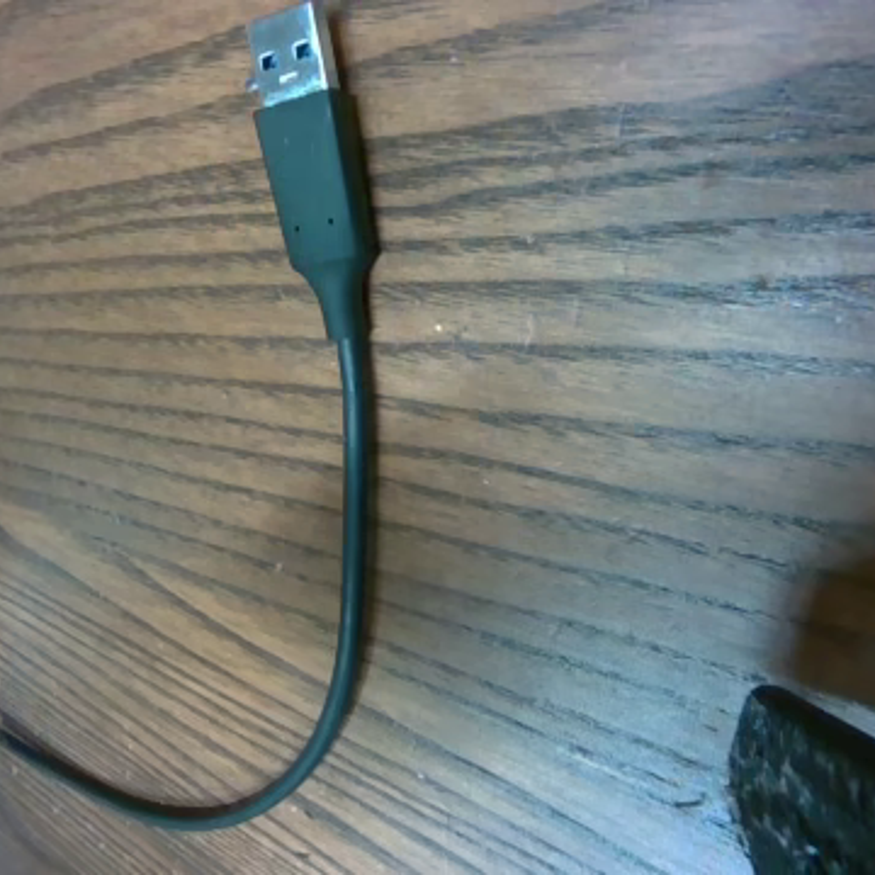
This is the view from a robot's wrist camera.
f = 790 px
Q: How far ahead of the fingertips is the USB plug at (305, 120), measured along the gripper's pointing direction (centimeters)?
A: 5.3
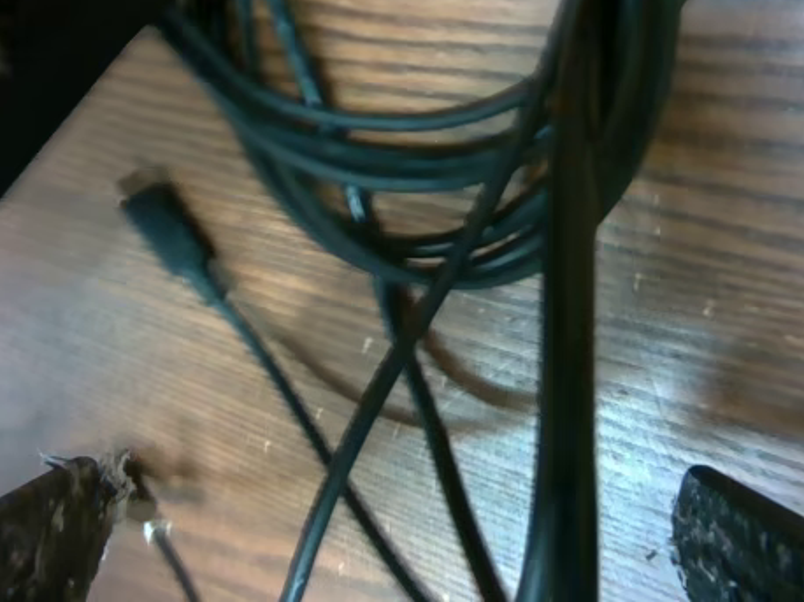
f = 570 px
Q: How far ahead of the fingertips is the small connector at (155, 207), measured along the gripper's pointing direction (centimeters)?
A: 7.3
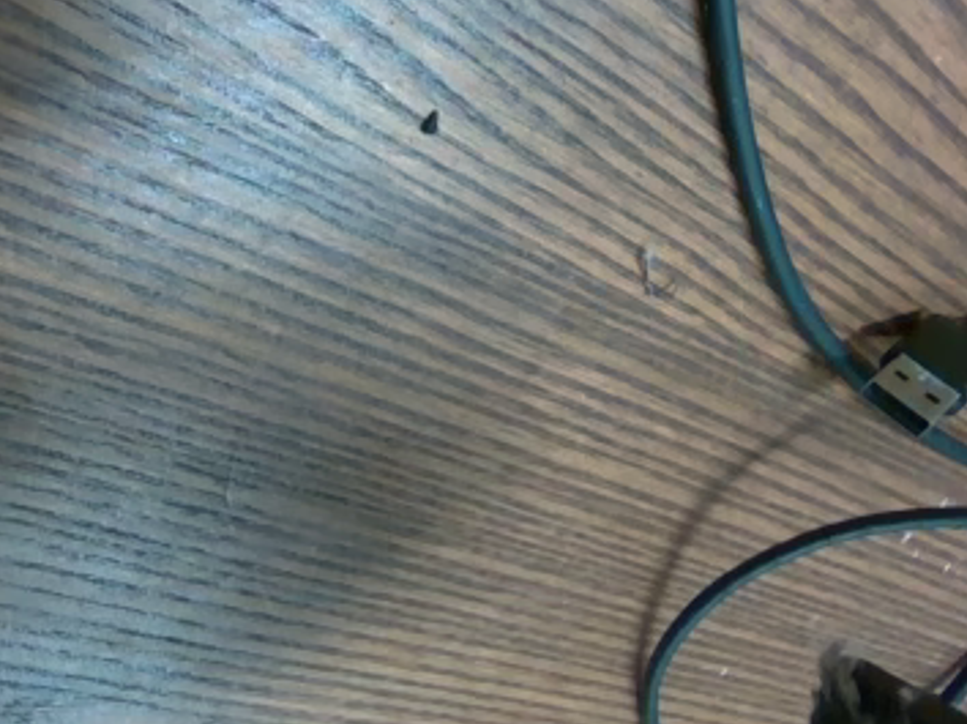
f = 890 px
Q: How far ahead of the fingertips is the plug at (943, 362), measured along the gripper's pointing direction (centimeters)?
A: 7.3
